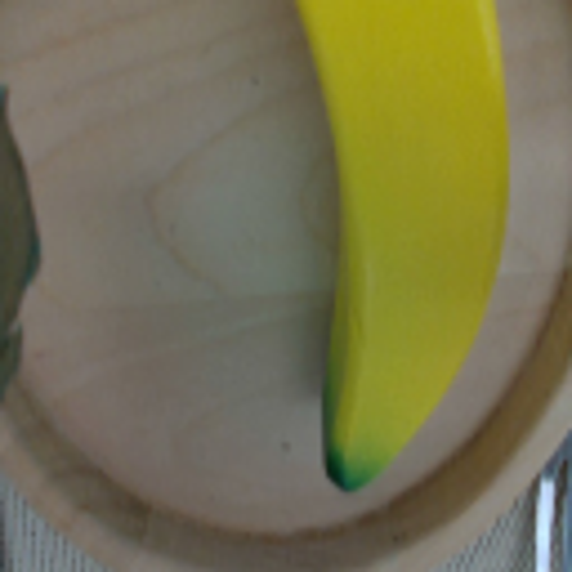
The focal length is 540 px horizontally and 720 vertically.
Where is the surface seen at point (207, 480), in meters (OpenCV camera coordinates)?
(-0.016, 0.029, 0.112)

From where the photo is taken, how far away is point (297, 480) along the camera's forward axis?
11.2cm

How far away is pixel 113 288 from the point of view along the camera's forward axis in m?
0.100

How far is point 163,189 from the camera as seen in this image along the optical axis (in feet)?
0.308

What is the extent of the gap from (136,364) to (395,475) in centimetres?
5.4

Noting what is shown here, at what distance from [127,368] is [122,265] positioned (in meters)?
0.016

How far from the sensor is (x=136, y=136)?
0.091 m

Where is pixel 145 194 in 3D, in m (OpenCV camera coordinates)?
(-0.024, -0.012, 0.094)

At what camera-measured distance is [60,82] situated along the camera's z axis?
0.292 ft

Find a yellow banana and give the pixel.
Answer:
(413, 225)

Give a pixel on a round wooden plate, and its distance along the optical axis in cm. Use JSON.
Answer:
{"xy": [180, 315], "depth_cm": 10.1}

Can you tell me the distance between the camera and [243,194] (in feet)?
0.306

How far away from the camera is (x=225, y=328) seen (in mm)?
101

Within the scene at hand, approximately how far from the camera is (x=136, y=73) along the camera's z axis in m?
0.089

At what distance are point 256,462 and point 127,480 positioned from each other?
0.027 meters
